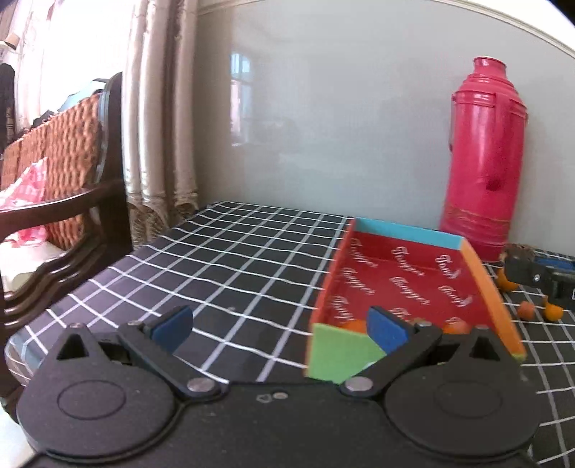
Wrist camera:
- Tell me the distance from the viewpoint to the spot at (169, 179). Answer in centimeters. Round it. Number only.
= 58
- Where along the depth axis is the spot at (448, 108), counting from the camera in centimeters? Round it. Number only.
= 42
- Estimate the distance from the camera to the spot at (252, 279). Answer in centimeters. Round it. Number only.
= 32
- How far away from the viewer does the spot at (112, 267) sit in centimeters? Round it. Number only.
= 32
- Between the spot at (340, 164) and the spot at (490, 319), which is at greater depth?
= spot at (340, 164)
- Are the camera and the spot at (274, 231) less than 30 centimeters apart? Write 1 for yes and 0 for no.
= 0
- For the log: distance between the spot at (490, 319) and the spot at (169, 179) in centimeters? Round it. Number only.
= 64
